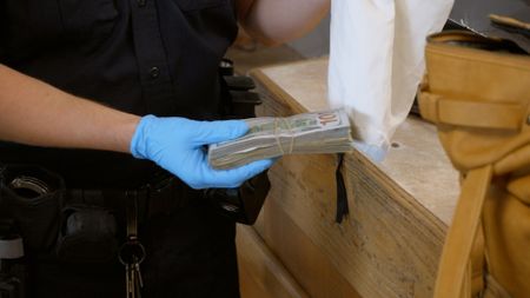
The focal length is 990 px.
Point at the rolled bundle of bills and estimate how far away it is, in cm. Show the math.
Location: (285, 138)
Endpoints: (209, 153), (349, 125)
Size in the image = √((349 - 209)² + (153 - 125)²) = 143 px
Real size ≈ 15.7 cm
Depth = focal length × real size / size in the image = 990 × 15.7 / 143 = 108.7 cm
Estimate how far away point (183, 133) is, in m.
1.145
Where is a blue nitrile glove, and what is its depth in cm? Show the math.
Location: (191, 150)
Endpoints: (134, 133), (264, 170)
Size in the image = √((264 - 134)² + (170 - 133)²) = 135 px
Real size ≈ 15.5 cm
Depth = focal length × real size / size in the image = 990 × 15.5 / 135 = 113.7 cm
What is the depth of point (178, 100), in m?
1.253
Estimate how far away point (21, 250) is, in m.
1.270
